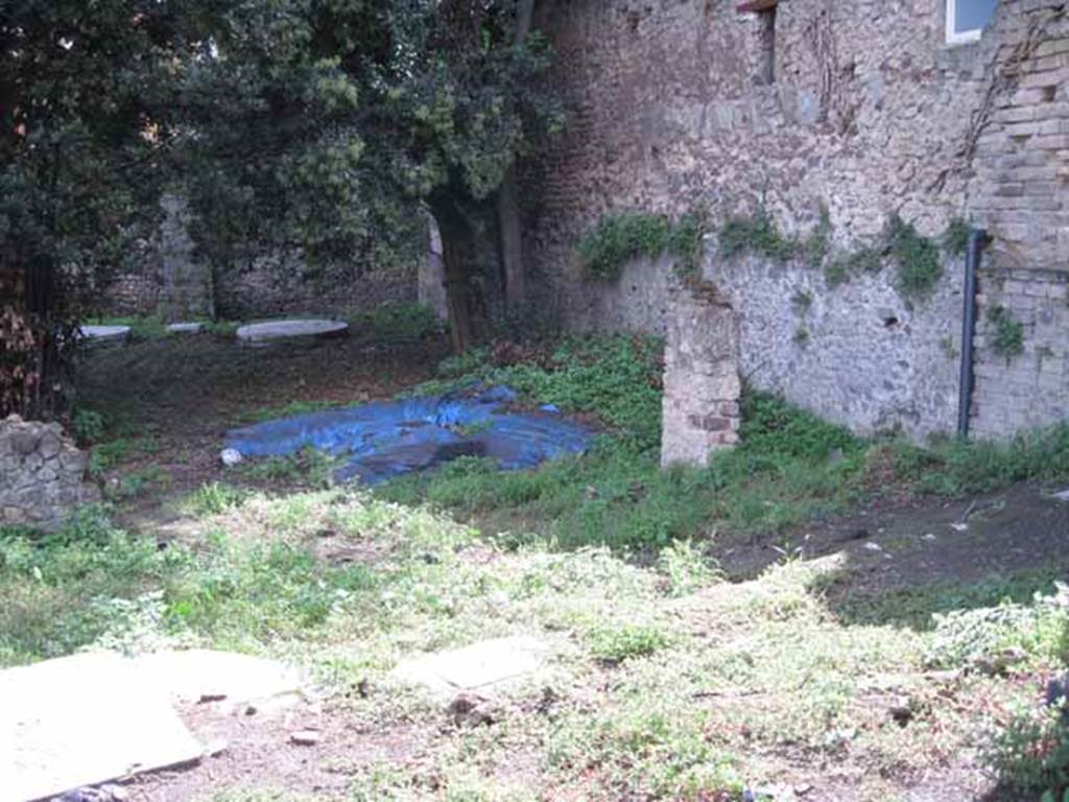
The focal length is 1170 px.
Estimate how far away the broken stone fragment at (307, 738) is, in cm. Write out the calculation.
Edges: (289, 736), (321, 739)
Real span ≈ 10.7 cm
Span in the image = √((321 - 289)² + (739 - 736)²) = 32 px
Distance = focal length · real span / span in the image = 1170 · 10.7 / 32 = 391.2 cm
